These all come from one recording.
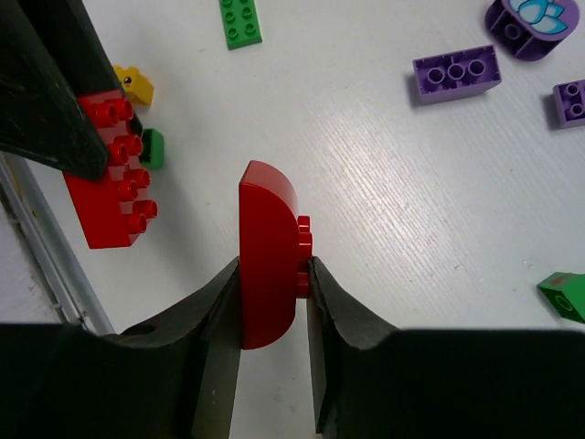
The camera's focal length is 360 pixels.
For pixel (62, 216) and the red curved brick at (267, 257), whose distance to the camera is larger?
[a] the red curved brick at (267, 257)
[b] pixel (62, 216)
b
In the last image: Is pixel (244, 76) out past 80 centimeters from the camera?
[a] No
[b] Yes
a
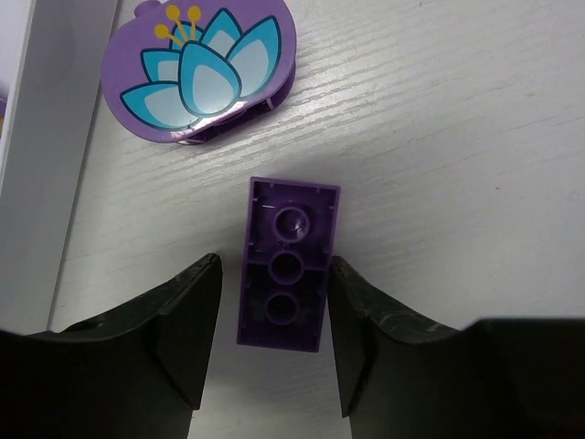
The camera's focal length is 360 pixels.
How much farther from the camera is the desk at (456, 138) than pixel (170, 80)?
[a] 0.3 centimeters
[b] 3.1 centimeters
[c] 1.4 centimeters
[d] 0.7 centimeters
b
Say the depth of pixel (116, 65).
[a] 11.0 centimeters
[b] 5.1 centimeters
a
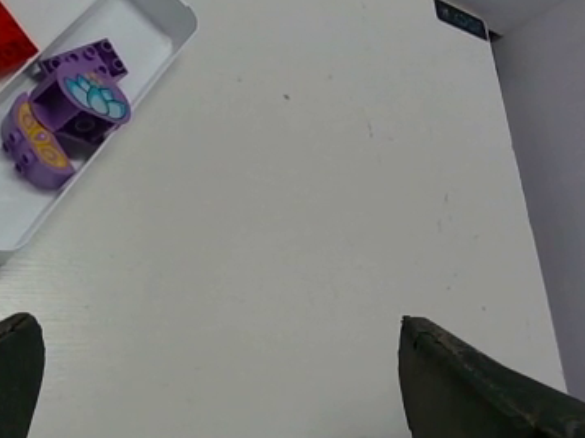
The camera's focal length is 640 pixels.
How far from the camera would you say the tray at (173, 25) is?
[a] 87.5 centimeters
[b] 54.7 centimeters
b
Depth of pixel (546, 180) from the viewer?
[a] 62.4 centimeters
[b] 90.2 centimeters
b
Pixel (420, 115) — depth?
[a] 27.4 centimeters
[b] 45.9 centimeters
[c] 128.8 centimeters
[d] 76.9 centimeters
d
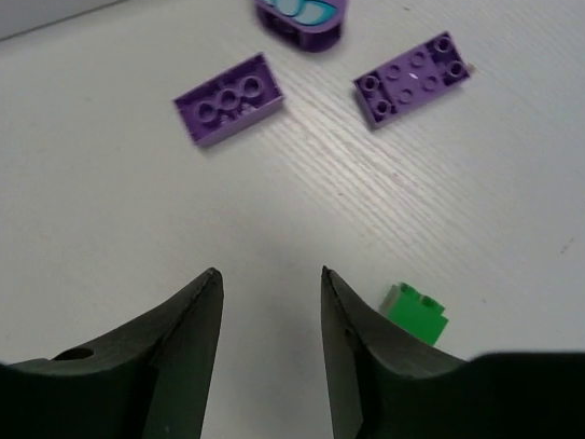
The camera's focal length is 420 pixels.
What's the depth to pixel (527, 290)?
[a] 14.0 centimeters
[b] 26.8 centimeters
b
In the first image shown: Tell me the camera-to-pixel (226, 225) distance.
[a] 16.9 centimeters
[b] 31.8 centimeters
b
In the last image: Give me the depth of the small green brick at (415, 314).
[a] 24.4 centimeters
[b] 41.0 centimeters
a
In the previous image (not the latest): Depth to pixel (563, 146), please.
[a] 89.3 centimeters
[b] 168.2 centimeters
a
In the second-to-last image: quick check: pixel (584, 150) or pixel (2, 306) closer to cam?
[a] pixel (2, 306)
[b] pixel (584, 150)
a
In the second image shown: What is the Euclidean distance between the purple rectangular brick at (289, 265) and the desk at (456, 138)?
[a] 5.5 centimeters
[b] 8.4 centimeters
b
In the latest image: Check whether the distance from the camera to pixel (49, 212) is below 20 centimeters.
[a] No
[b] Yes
a
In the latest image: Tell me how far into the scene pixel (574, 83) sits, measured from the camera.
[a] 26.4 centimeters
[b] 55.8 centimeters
a
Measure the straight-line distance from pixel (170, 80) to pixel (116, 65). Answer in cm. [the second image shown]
1.7 centimeters
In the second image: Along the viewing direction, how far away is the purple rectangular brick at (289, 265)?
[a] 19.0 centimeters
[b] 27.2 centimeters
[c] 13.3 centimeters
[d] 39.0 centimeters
c
